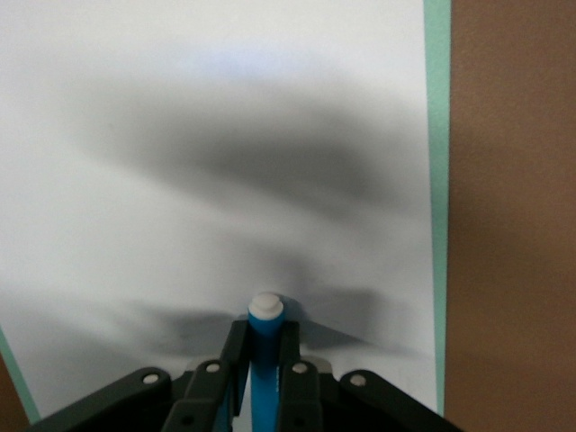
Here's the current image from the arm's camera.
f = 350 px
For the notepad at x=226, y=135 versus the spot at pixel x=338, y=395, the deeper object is the notepad at x=226, y=135.
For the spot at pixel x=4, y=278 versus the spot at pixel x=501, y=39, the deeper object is the spot at pixel x=4, y=278.
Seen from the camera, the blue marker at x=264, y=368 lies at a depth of 15.6 cm.
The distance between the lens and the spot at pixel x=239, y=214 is 15.0 cm.
